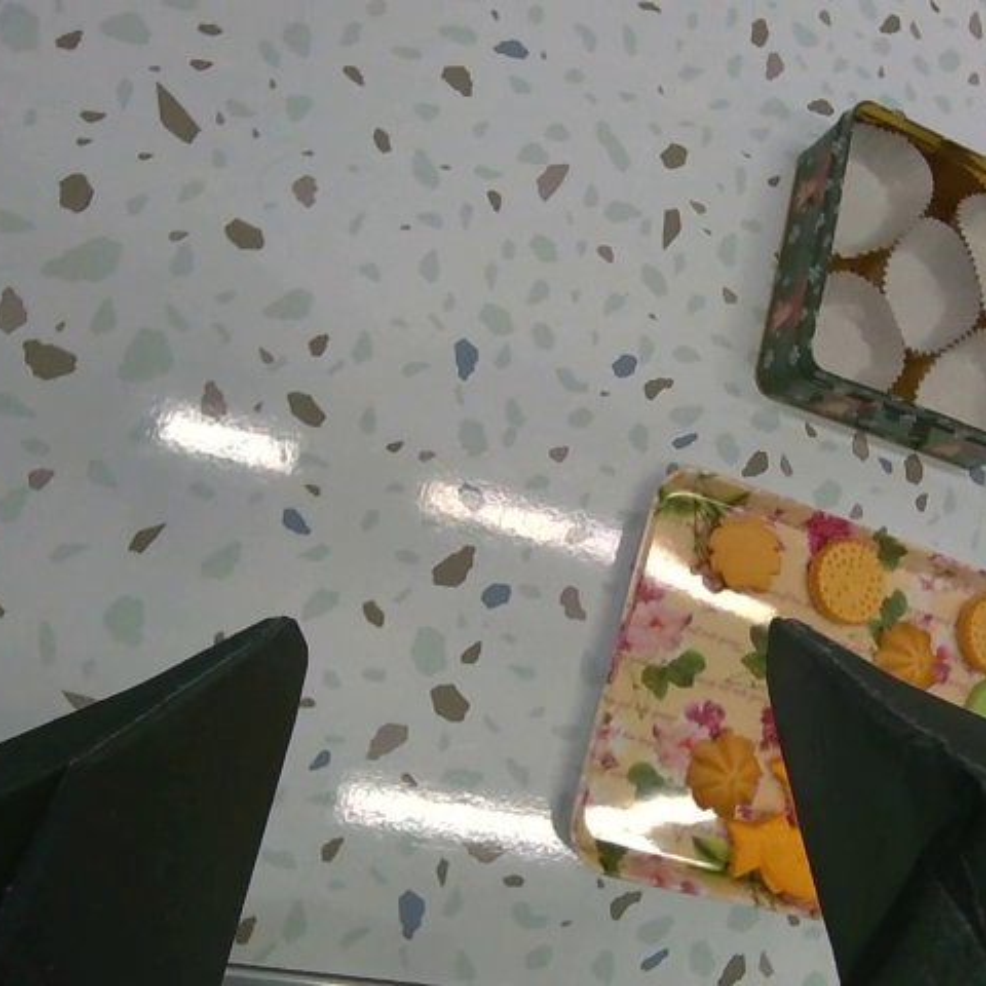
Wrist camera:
Is the tray near 689,658 right of the gripper or left of it?
1. left 2. right
Answer:
2.
How far to go forward till I'm level with the tray near 689,658?
1. 7.7 cm 2. 14.2 cm 3. 26.2 cm 4. 48.4 cm
Answer:
2.
How far past the fingertips, in the pointing direction, is the orange cookie near 843,580?
1. 60.8 cm 2. 18.6 cm 3. 109.7 cm 4. 33.7 cm
Answer:
2.
Is the orange cookie near 843,580 positioned to the left or right of the gripper in this frame?
1. right 2. left
Answer:
1.
